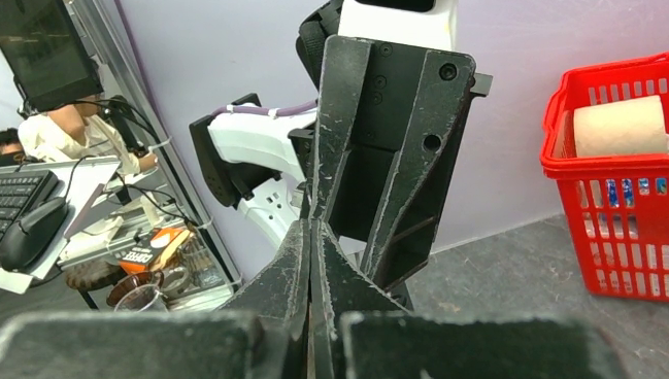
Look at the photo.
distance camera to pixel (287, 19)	70 centimetres.
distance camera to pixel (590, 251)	59 centimetres.
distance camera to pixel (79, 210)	53 centimetres.
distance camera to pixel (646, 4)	73 centimetres.
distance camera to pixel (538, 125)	81 centimetres.
